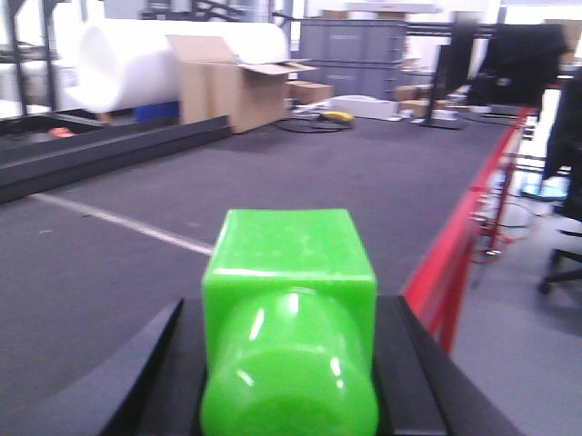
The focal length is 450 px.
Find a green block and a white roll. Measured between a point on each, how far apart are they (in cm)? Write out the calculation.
Green block: pixel (288, 290), depth ≈ 9.2 cm
White roll: pixel (136, 64), depth ≈ 166.6 cm
Gap in the image plane ≈ 73.6 cm
Depth gap = 166.6 − 9.2 = 157.4 cm
Straight-line distance = √(gap in the image plane² + depth gap²) = √(73.6² + 157.4²) = 173.8 cm
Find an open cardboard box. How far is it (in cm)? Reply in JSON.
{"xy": [226, 91], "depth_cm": 160.8}
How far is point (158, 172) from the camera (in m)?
1.271
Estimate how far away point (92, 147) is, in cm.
115.5
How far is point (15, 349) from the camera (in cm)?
56.3
